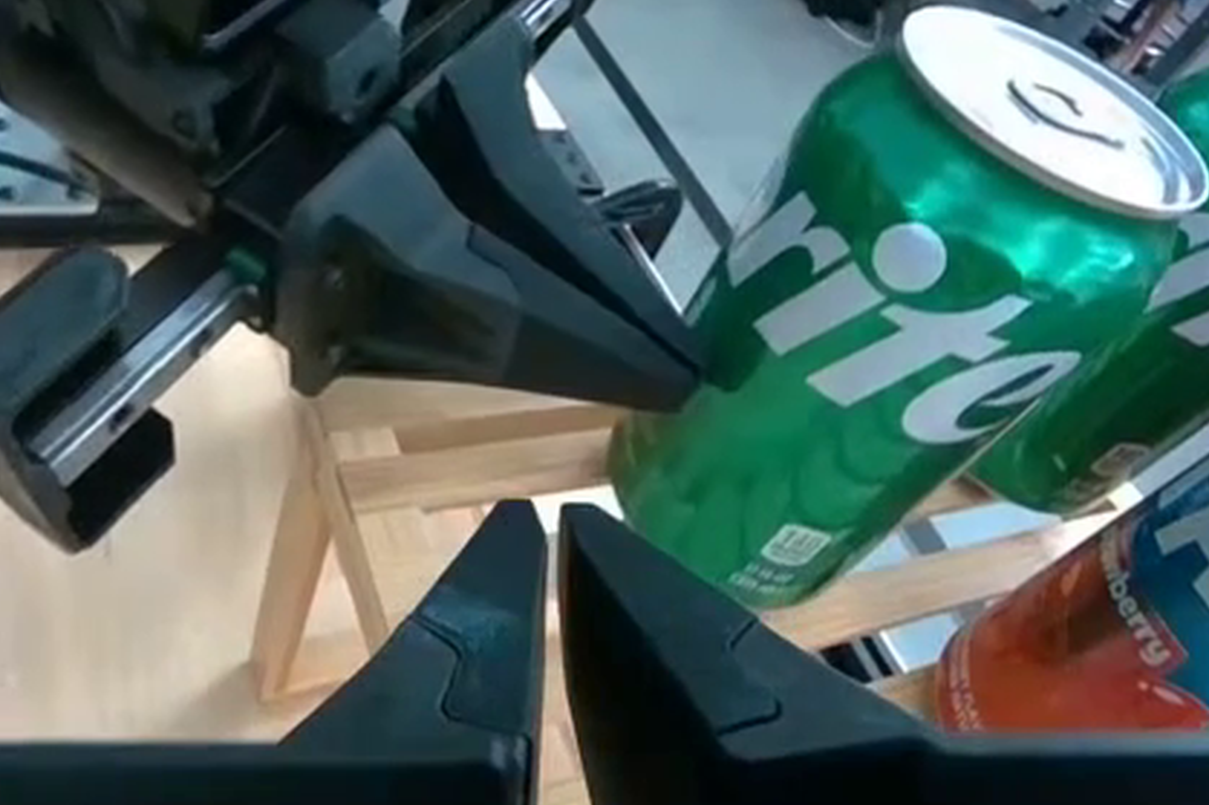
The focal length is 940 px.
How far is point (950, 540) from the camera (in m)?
0.261
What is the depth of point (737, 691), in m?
0.064
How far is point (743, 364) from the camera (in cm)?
17.9
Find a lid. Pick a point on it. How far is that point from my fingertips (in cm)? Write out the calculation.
Where the fingertips would meet: at (570, 549), depth ≈ 10.9 cm
Lid: at (1040, 105), depth ≈ 15.3 cm
Ahead = object depth - fingertip depth = 15.3 - 10.9 = 4.4 cm
Right of the fingertips ≈ 8.2 cm
Down from the fingertips ≈ -6.5 cm
Straight-line distance = sqrt(ahead^2 + right^2 + down^2) = sqrt(4.4^2 + 8.2^2 + (-6.5)^2) = 11.4 cm
